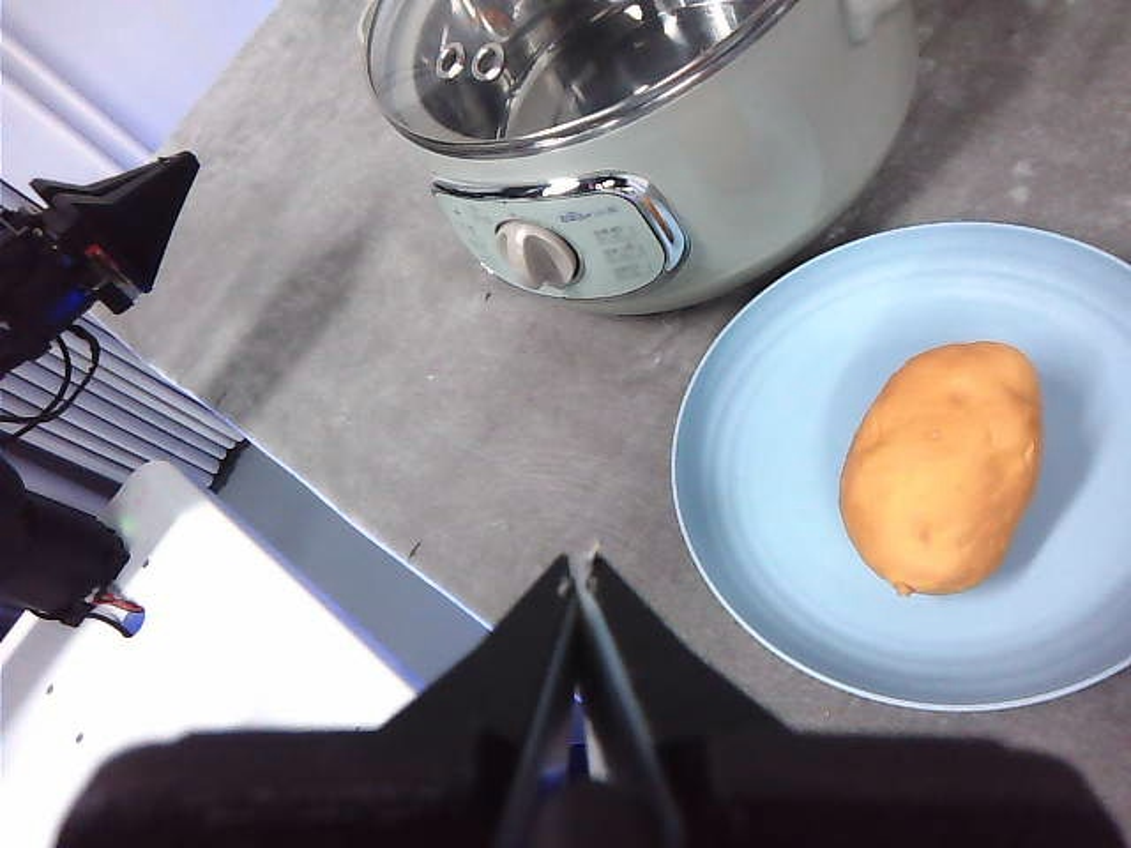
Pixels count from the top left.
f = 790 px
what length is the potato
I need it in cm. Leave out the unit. 9.1
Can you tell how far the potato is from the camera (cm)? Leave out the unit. 26.4
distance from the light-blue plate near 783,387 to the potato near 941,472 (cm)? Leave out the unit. 10.5
